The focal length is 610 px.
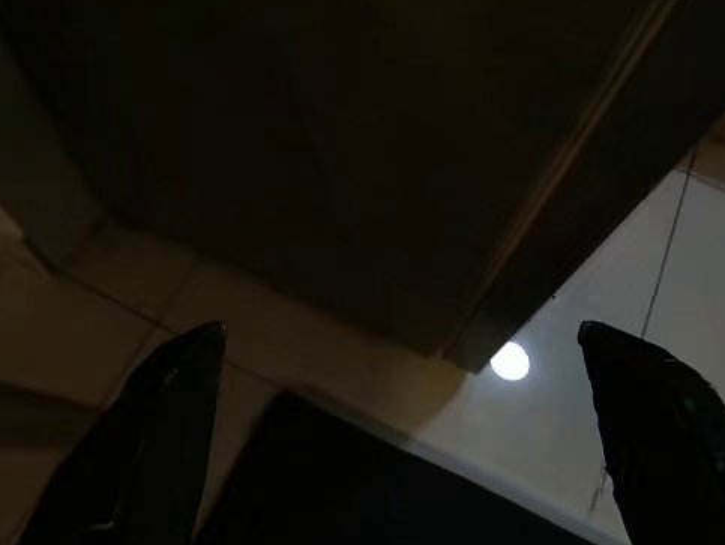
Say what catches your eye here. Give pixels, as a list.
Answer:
- dark mat (391,526)

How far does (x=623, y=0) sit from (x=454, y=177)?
17.9cm

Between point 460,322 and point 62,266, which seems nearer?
point 460,322

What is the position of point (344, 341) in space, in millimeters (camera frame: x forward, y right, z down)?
(812, -22, 91)

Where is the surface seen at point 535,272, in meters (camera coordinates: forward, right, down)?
(0.486, 0.138, 0.000)

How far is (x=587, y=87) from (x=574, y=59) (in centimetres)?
1.9

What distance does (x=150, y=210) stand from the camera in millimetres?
787

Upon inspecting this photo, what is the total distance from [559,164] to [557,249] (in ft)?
0.302

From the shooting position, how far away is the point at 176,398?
0.289ft

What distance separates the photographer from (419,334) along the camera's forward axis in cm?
72.9

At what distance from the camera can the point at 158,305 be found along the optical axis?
82.3 cm

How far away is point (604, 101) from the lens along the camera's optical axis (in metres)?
0.320

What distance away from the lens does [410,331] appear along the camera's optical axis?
73.3 cm

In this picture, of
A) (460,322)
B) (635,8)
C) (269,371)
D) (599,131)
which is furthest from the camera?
(269,371)

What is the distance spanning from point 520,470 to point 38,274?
679 mm

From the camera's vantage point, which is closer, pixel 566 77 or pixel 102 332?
pixel 566 77

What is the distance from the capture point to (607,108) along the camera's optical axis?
32.3 cm

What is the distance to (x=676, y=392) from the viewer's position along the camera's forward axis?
8.1cm
